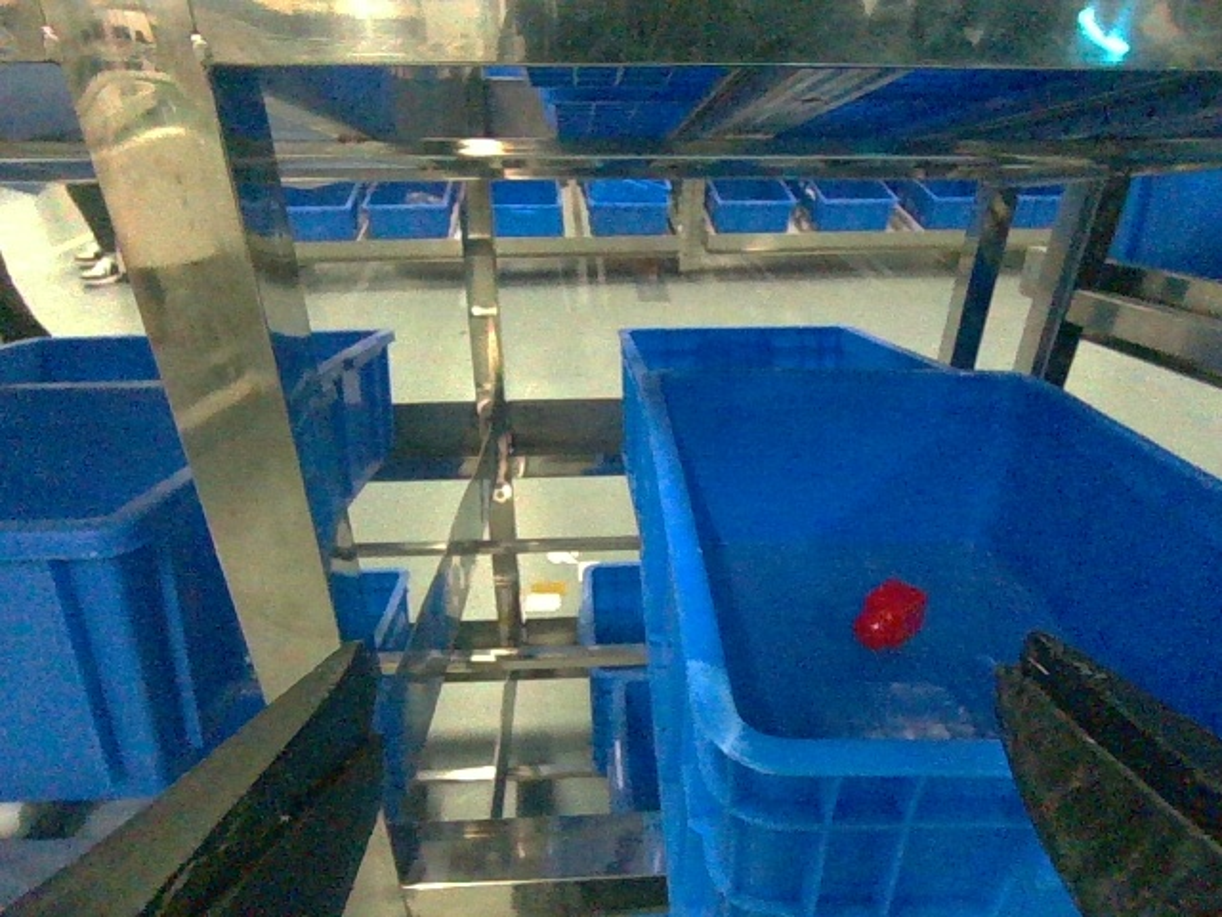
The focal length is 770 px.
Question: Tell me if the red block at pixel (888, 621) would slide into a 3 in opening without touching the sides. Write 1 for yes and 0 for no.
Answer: 1

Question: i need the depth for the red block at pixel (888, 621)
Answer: 21.9 in.

